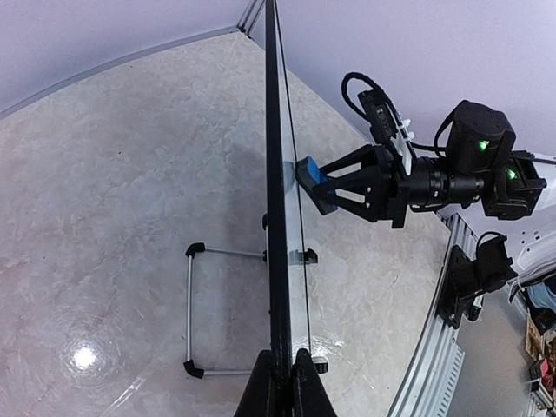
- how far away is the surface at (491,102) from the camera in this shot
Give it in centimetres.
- 50 cm.
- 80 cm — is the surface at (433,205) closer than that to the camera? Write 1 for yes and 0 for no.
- 1
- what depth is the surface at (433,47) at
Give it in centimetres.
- It's 51 cm away.
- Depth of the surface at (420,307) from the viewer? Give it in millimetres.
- The surface at (420,307) sits about 483 mm away.
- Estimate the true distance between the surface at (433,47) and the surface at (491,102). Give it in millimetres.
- That's roughly 166 mm.
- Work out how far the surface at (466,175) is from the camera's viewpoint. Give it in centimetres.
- Estimated at 30 cm.
